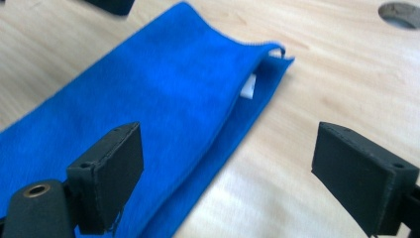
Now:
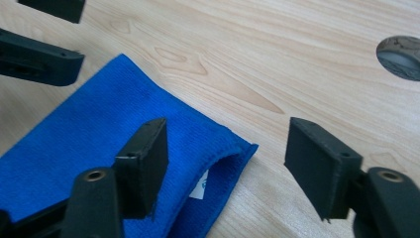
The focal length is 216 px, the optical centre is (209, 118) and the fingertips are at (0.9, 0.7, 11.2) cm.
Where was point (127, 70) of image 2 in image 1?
[185, 13]
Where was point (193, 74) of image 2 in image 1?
[234, 25]
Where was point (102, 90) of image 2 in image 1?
[161, 29]
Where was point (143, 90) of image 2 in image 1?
[198, 29]
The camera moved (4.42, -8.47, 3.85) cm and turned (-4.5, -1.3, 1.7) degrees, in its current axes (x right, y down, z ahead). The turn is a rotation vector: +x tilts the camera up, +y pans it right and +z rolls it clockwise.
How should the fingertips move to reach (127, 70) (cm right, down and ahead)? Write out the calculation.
Same point in image 1: (185, 13)
Lens distortion: small
Without the rotation = (185, 13) rotated by (4.5, 1.3, -1.7) degrees = (186, -8)
Shift in y = -8 - 70 = -78 px
Pixels from centre = -8 - 118 = -126 px
Depth = (focal length · move down - pixels from centre · move ahead) / shift = (216 · (-8.47) - (-126) · 3.85) / (-78) = (-1829.52 - (-485.1)) / (-78) = -1344.42 / (-78) = 17.2 cm
Right of the camera = (x - centre x) · depth / focal length = (127 - 209) · 17.2 / 216 = -6.5 cm
Down from the camera = (y - centre y) · depth / focal length = (70 - 118) · 17.2 / 216 = -3.8 cm
From the fingertips = (right, down, depth) - fingertips = (-6.5, -3.8, 17.2) - (0.9, 0.7, 11.2) = (-7.4, -4.5, 6.0) cm
Between the fingers? no
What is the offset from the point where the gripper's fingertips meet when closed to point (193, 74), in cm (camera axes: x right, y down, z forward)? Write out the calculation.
Same point in image 1: (234, 25)
Lens distortion: small
Without the rotation = (234, 25) rotated by (4.5, 1.3, -1.7) degrees = (237, 3)
Shift in y = 3 - 74 = -71 px
Pixels from centre = 3 - 118 = -115 px
Depth = (focal length · move down - pixels from centre · move ahead) / shift = (216 · (-8.47) - (-115) · 3.85) / (-71) = (-1829.52 - (-442.75)) / (-71) = -1386.77 / (-71) = 19.5 cm
Right of the camera = (x - centre x) · depth / focal length = (193 - 209) · 19.5 / 216 = -1.4 cm
Down from the camera = (y - centre y) · depth / focal length = (74 - 118) · 19.5 / 216 = -4.0 cm
From the fingertips = (right, down, depth) - fingertips = (-1.4, -4.0, 19.5) - (0.9, 0.7, 11.2) = (-2.3, -4.7, 8.3) cm
Between the fingers? no
